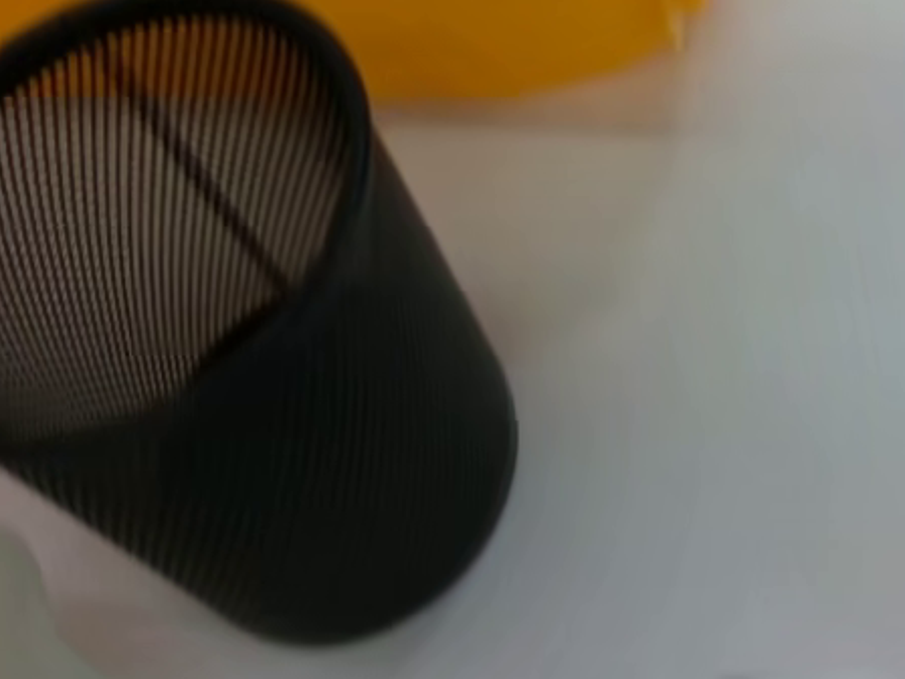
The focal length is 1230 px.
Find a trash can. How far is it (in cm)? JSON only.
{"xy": [166, 289], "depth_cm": 24.3}
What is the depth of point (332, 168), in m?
0.225
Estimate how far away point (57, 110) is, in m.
0.213
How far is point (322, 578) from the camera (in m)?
0.213
